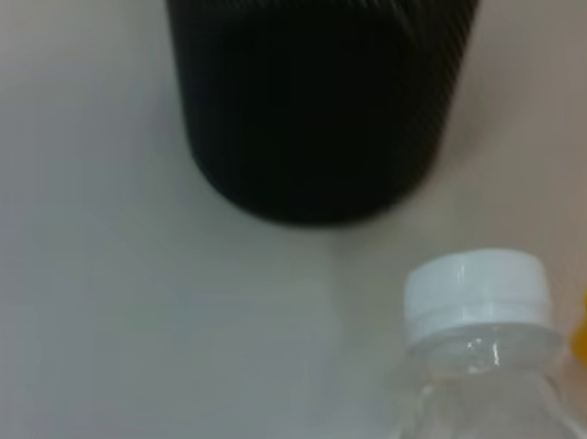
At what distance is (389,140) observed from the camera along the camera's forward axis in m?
0.242

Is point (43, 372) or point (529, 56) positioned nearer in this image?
point (43, 372)

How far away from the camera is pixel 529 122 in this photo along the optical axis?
0.291 metres

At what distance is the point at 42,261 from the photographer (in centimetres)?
26.3

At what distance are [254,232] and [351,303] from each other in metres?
0.035

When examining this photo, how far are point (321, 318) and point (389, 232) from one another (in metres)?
0.034

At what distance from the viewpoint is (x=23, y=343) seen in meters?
0.250

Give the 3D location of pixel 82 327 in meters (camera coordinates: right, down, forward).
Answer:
(-0.058, 0.030, 0.253)

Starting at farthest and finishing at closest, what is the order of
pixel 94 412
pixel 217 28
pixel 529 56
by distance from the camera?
pixel 529 56
pixel 94 412
pixel 217 28

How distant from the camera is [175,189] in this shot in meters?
0.275

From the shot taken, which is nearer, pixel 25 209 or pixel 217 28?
pixel 217 28

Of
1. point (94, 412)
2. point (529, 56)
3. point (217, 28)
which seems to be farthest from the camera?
point (529, 56)

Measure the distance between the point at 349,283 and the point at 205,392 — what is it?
51 mm

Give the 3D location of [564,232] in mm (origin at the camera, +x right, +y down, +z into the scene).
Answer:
(79, 4, 272)

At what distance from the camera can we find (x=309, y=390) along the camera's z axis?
0.807 ft

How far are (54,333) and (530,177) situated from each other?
14.6cm

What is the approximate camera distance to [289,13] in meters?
0.197

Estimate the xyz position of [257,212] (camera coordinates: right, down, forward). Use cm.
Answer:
(-1.0, -0.2, 26.9)

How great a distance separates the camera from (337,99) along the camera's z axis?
0.727 ft

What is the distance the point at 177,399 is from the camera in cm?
24.4

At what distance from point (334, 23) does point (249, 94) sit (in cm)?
3.4

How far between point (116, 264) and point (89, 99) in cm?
5.8
